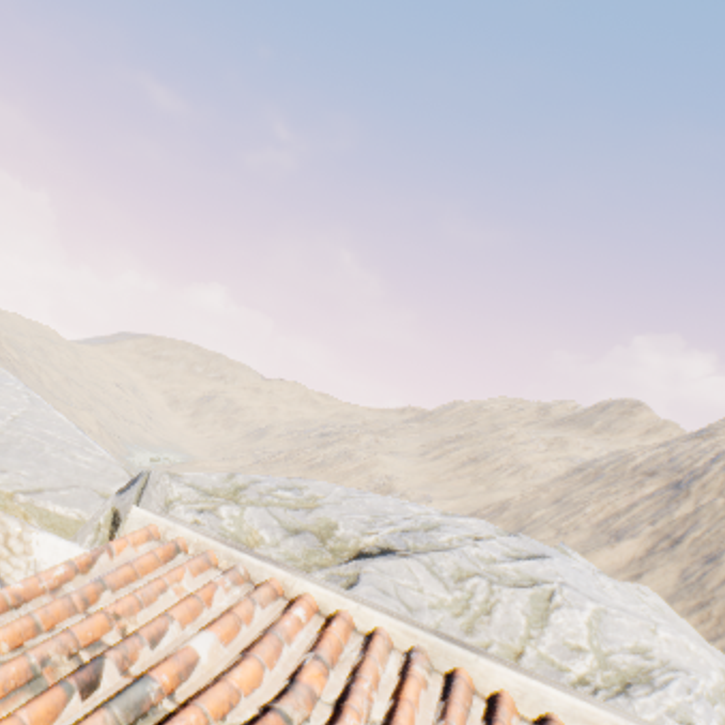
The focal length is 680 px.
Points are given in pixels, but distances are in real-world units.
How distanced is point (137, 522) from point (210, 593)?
786mm

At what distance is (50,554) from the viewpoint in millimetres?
11124

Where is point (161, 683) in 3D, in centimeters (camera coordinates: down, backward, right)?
(114, -251, -75)

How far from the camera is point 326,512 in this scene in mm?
15332

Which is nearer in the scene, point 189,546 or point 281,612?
point 281,612

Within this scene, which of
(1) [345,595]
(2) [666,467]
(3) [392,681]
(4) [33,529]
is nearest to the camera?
(3) [392,681]

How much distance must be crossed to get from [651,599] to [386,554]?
965 centimetres

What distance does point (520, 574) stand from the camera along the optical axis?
15325 millimetres

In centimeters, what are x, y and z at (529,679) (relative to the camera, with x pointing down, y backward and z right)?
(131, -326, 65)

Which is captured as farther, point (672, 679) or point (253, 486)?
point (253, 486)

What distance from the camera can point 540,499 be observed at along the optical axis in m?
64.8

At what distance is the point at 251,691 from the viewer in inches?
105

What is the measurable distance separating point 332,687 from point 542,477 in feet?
263

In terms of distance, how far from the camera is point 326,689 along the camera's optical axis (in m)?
2.88

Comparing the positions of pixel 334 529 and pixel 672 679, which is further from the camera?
pixel 334 529

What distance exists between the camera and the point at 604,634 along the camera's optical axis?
13738 millimetres

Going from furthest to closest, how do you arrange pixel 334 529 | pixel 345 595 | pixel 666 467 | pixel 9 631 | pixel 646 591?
pixel 666 467 → pixel 646 591 → pixel 334 529 → pixel 345 595 → pixel 9 631

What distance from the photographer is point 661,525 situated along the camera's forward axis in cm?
5063

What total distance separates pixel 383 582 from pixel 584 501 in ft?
168

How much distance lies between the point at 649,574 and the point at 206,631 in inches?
1810

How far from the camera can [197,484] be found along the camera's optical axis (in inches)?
565

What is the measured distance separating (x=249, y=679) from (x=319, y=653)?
0.39 m

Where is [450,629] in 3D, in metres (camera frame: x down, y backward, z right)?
(4.23, -12.10, 1.23)
